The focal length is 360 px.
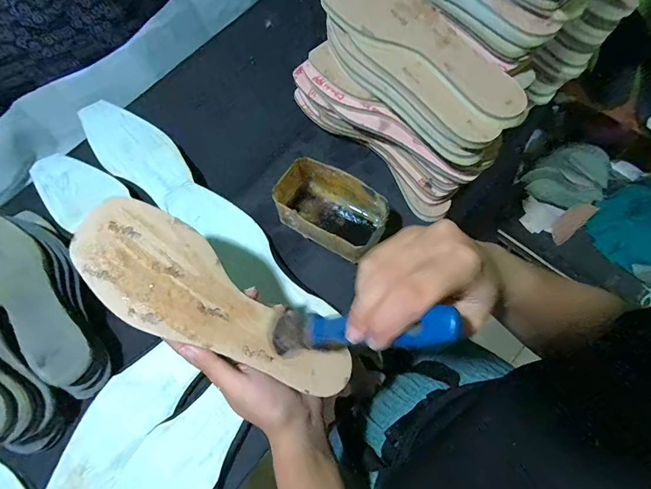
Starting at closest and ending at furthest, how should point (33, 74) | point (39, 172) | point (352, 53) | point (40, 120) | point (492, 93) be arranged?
point (492, 93) < point (352, 53) < point (39, 172) < point (33, 74) < point (40, 120)

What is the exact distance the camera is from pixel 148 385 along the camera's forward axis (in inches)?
15.36

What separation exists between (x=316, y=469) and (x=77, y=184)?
0.46 meters

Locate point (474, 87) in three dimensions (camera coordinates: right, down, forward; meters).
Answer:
(0.141, -0.149, 0.345)

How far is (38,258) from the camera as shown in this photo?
0.42m

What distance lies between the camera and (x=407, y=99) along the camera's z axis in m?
0.37

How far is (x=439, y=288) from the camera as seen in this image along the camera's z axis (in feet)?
0.60

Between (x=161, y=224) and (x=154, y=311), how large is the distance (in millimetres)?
70

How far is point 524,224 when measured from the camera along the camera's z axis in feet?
2.39

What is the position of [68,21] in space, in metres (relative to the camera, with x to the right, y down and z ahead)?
(-0.389, -0.338, 0.551)

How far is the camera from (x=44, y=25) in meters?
0.54

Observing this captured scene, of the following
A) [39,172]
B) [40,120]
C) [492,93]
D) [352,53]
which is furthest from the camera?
[40,120]

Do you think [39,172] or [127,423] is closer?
[127,423]

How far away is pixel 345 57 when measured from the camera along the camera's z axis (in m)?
0.40

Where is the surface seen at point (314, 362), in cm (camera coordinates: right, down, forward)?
(-0.9, 9.6, 29.6)

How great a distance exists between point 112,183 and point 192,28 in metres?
0.44

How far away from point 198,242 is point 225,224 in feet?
0.50

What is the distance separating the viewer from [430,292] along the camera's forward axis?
180mm

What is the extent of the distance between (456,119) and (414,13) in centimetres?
13.0

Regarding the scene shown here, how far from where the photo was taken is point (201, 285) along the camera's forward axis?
0.29m

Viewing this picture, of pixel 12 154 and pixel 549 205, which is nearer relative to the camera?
pixel 12 154

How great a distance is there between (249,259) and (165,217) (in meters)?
0.14

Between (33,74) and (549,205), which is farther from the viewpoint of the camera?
(549,205)
